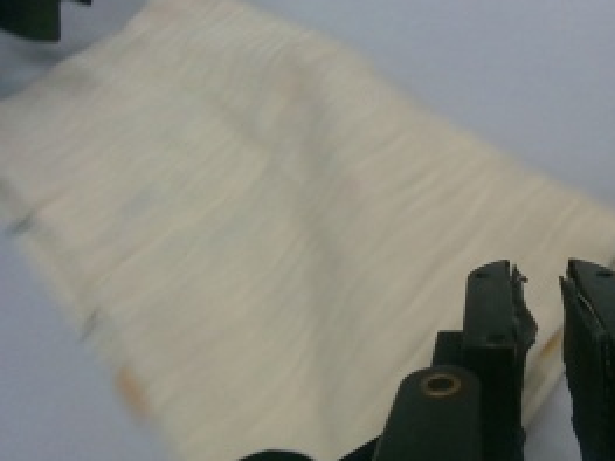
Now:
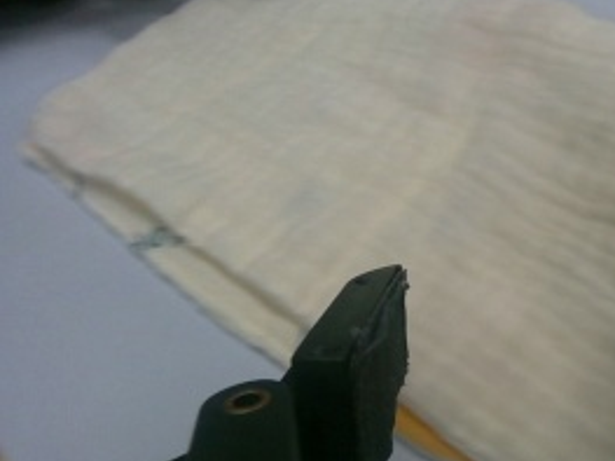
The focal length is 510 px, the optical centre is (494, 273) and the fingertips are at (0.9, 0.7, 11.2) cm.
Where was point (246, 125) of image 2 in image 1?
[120, 144]
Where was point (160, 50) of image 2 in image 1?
[66, 79]
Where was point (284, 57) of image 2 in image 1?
[158, 85]
